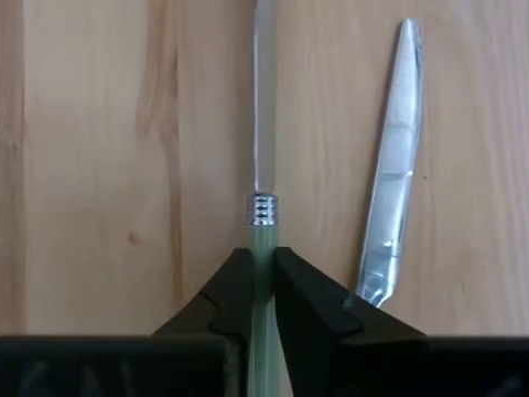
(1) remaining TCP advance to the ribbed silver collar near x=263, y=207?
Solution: 1.0 cm.
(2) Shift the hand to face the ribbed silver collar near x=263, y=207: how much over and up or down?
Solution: 0.2 cm right, 1.4 cm up.
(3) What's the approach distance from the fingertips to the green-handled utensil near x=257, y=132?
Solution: 2.6 cm.
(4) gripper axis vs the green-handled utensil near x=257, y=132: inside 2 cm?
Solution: No.
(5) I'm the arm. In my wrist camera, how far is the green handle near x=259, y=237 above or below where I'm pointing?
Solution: 0.6 cm up.
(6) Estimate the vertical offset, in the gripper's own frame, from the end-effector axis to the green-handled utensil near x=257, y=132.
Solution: 3.4 cm up.
